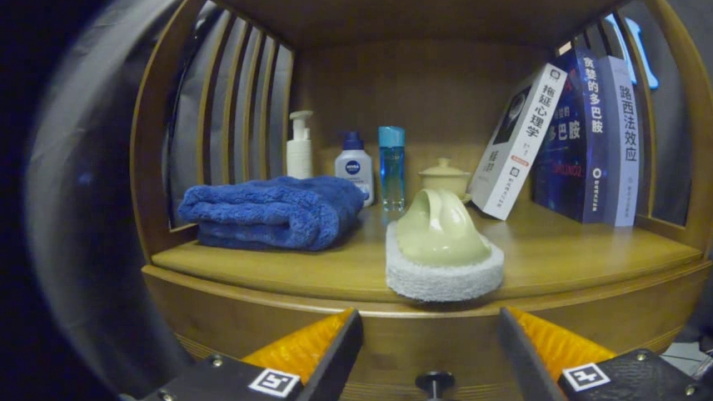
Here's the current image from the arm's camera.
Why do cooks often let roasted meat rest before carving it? So it keeps more of its juices.
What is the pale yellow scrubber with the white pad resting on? It is resting on the front edge of the wooden shelf.
how far is it the point at pixel (590, 249) to the surface at (225, 269)
Measure in meters. Just the number. 0.313
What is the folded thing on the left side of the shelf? It is a folded blue towel.
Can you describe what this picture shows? A wooden shelf holds a folded cloth, some bottles, a small lidded pot, a scrubbing brush or sponge with a handle, and several books, with two gripper jaws in the foreground.
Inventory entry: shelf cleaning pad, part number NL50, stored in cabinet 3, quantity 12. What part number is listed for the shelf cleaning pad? The part number listed is NL50.
